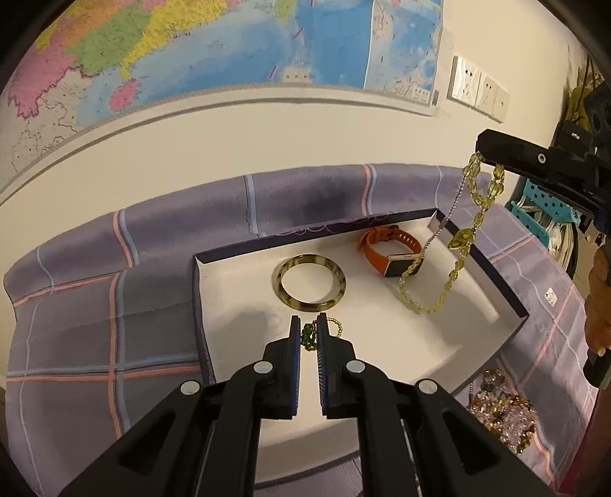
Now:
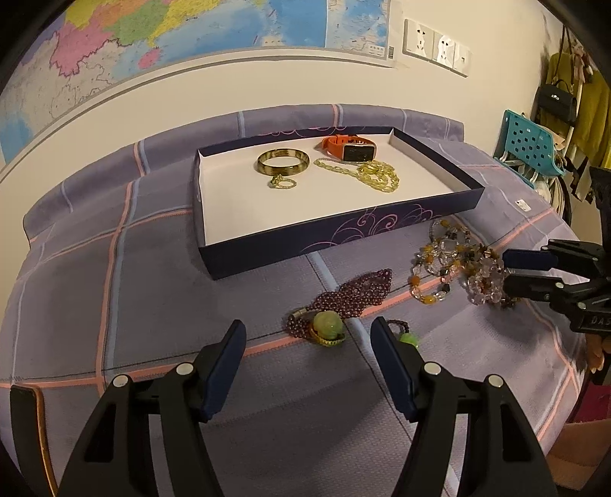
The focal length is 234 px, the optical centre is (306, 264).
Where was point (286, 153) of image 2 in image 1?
[314, 260]
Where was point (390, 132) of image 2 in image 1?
[432, 215]
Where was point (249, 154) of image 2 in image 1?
[264, 257]
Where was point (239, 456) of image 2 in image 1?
out of view
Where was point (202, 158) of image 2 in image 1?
[202, 266]
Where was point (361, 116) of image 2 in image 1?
[393, 180]
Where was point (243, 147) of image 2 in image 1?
[256, 250]
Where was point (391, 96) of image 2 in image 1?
[428, 150]
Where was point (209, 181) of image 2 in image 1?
[214, 310]
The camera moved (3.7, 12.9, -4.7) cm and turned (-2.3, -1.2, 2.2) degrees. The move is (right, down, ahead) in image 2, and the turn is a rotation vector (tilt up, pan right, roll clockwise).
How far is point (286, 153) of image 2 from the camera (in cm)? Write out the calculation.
Same point in image 1: (314, 260)
Lens distortion: too large to triangulate
Depth ~ 27.6 cm
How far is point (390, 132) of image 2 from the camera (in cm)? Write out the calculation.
Same point in image 1: (432, 215)
Lens distortion: too large to triangulate
Depth ~ 31.9 cm
